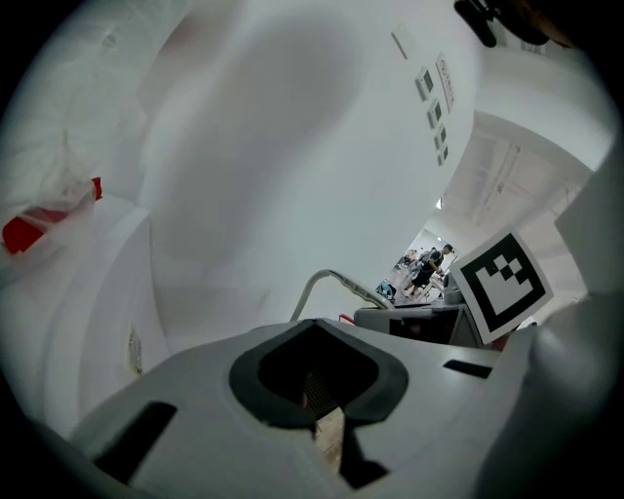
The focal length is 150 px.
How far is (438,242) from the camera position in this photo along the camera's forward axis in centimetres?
492.7

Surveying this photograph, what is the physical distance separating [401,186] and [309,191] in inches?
15.45

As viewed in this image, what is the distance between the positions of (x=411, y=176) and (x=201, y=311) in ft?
2.722

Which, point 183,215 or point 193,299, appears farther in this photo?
point 193,299

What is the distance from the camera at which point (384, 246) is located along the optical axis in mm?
686

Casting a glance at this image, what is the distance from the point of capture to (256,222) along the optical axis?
11.04 inches

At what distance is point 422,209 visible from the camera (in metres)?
0.712

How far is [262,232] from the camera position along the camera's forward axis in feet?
0.983

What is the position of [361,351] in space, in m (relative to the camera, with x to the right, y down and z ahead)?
(0.025, 0.052, 0.064)

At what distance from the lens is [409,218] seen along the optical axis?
26.76 inches

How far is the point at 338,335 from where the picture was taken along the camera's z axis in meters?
0.080

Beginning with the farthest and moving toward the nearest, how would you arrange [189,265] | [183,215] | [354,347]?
1. [189,265]
2. [183,215]
3. [354,347]

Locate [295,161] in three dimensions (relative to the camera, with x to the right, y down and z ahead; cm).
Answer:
(-2.9, -16.2, 24.8)

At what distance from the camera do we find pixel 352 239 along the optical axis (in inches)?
19.58

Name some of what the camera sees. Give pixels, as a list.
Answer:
- handle (327,274)

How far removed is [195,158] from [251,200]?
4.49 inches

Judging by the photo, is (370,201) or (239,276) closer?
(239,276)

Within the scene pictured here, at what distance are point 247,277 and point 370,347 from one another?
1.112 ft
